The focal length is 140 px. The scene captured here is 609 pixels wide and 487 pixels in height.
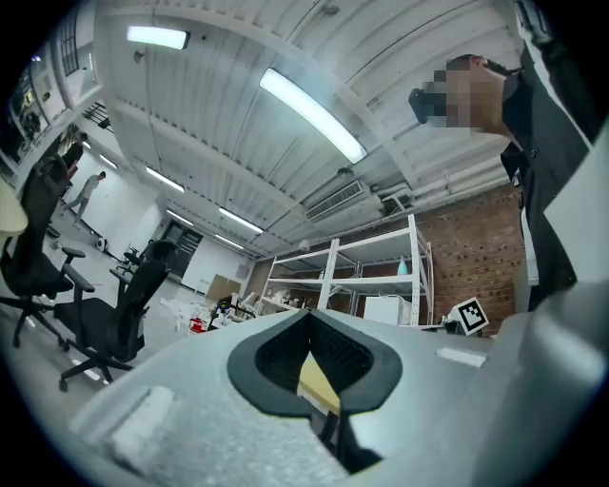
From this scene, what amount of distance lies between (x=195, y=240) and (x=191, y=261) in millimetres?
878

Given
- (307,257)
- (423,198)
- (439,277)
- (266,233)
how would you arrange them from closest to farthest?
(439,277), (423,198), (307,257), (266,233)

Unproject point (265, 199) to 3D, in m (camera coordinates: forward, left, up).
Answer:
(2.961, 0.889, 0.847)

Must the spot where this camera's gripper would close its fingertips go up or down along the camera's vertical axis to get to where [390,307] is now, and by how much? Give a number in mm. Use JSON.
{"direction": "down", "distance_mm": 475}

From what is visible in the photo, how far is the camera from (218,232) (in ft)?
16.65

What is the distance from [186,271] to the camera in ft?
15.37

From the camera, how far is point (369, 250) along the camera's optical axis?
5.302ft

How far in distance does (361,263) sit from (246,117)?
2.60m

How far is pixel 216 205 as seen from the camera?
366.1 cm

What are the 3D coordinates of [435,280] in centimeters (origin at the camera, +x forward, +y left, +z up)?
(122.6, -138.6, -45.2)

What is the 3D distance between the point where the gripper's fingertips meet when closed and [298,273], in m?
3.46

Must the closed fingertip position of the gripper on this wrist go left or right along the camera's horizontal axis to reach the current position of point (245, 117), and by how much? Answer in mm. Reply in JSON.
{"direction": "left", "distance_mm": 823}

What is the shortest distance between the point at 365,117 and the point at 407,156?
0.76 metres

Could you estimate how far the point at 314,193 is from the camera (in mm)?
2499

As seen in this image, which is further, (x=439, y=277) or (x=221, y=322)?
(x=221, y=322)

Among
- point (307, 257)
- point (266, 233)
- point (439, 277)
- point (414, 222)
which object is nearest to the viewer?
point (414, 222)

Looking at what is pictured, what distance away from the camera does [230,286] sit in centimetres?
549.3

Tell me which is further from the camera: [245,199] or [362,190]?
[245,199]

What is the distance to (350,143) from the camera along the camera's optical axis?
1182 millimetres

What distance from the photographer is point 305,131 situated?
1.53 m

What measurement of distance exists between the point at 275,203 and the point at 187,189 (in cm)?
274.5

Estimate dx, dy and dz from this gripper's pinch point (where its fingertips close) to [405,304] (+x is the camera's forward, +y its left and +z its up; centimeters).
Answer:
(85.4, -78.1, -48.0)

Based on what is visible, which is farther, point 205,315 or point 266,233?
point 266,233

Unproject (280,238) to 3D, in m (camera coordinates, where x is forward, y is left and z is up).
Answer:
(4.601, 0.881, 0.013)

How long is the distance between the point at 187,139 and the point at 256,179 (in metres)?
1.44

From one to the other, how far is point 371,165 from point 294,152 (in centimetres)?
106.9

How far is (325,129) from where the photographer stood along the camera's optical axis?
112.7 cm
